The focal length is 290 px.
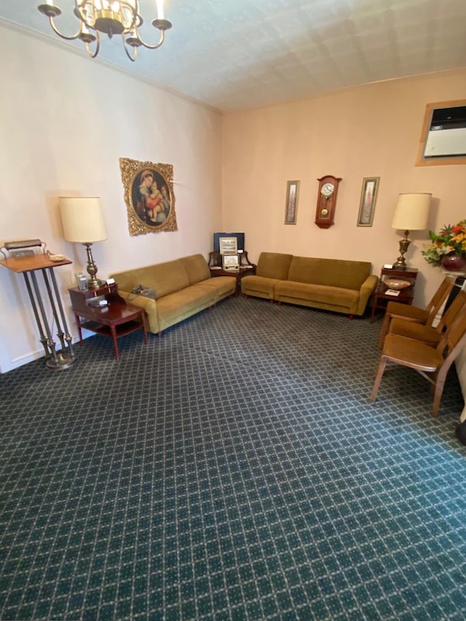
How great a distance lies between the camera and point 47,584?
124 centimetres

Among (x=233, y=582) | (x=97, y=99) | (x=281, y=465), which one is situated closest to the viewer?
(x=233, y=582)

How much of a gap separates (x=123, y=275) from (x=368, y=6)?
336 centimetres

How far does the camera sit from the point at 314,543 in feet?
4.67

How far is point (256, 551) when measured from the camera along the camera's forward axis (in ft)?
4.54

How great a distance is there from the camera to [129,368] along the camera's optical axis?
2.87m

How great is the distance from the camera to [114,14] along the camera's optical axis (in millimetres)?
1453

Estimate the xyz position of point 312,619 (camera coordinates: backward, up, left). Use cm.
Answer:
(-116, -126, -32)

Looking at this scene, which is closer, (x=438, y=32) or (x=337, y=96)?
(x=438, y=32)

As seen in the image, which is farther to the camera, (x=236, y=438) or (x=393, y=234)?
(x=393, y=234)

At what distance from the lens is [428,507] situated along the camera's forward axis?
1603mm

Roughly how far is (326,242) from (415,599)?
4191 mm

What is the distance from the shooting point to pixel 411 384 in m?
2.65

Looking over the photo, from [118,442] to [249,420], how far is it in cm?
97

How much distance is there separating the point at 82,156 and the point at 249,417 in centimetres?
314

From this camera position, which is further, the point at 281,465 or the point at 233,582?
the point at 281,465

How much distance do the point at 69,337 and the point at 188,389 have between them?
1.48 metres

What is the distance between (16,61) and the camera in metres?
2.42

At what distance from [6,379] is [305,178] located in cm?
466

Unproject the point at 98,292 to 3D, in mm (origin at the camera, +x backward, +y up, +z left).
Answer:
(-3100, 192, 1482)

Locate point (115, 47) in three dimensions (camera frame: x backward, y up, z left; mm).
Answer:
(-2746, 2527, 1138)

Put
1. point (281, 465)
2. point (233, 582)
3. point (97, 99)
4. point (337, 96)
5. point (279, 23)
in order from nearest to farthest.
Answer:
point (233, 582), point (281, 465), point (279, 23), point (97, 99), point (337, 96)

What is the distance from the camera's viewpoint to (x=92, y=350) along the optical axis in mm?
3211
